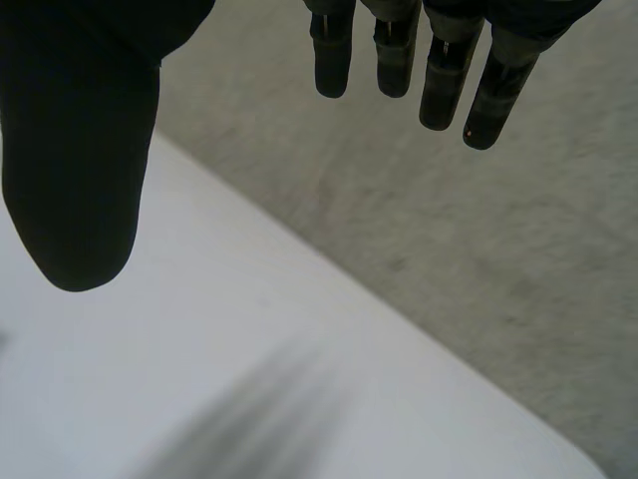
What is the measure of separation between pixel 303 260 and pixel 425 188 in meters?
0.242

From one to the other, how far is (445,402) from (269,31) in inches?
27.79

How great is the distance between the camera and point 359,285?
28.34 inches

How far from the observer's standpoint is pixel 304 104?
0.728m

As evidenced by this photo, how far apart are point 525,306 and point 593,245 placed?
13.3 cm

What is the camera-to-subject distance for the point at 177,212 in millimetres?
612

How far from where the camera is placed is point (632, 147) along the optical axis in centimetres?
54.1

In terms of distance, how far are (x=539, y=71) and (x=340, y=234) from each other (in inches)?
15.92

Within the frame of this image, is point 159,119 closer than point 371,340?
No

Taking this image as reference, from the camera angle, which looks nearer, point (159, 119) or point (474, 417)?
point (474, 417)

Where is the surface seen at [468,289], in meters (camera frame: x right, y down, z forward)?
(0.256, 0.090, 0.657)

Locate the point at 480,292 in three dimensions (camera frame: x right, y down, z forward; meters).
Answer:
(0.274, 0.094, 0.649)

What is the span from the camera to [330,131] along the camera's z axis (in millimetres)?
716

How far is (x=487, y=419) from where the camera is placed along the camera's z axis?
57.5 cm

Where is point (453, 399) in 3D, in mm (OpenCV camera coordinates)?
(205, 243, 582)

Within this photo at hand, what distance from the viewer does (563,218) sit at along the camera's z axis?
58.6 centimetres

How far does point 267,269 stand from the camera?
0.605 metres

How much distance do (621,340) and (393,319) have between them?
337 millimetres

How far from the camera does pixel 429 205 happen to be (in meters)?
0.663

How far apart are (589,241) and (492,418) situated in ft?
0.982
